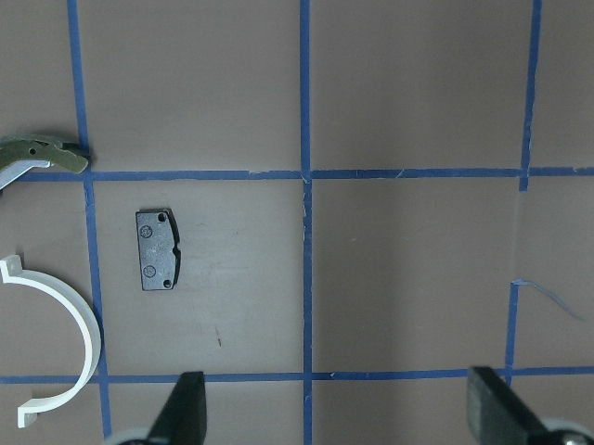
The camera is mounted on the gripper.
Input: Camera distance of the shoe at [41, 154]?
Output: 44.7 cm
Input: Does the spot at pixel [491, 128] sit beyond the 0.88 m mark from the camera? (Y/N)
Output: N
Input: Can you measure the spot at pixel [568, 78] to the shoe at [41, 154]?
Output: 56.6 cm
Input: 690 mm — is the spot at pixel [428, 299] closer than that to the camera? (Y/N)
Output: Y
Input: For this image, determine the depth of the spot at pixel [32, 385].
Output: 50.8 cm
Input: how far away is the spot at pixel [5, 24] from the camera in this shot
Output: 44.4 cm
